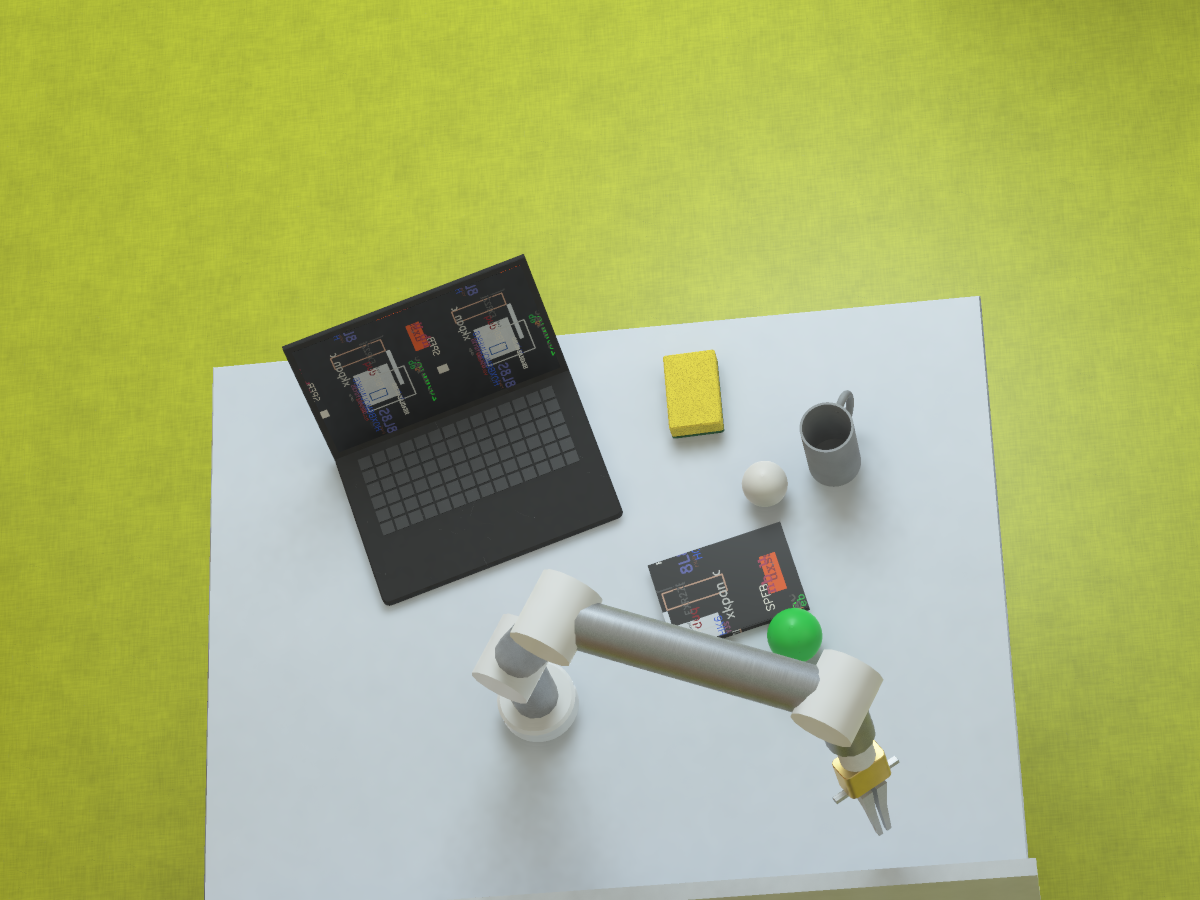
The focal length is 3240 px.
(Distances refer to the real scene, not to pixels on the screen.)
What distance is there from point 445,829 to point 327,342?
613mm

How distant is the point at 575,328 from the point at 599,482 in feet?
2.876

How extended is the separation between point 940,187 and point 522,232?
2.099 ft

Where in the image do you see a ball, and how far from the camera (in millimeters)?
[764, 483], 3960 millimeters

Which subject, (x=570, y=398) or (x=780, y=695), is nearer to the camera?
(x=780, y=695)

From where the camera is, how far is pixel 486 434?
160.98 inches

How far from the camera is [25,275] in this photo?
5.070 metres

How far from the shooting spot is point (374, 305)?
495.5cm

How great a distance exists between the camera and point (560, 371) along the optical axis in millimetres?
4105

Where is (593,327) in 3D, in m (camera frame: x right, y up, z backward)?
(-0.010, 0.185, -4.884)

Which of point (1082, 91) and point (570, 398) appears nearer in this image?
point (570, 398)

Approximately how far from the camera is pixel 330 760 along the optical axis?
156.19 inches

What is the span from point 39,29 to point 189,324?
612 mm

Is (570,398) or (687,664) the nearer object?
(687,664)

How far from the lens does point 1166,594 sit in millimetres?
4585

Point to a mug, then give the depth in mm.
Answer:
(831, 441), 4023 mm

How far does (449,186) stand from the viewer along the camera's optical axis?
5014mm

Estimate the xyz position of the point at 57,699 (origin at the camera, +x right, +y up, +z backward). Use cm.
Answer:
(-80.1, -36.8, -478.5)

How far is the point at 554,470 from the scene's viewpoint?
405.6cm
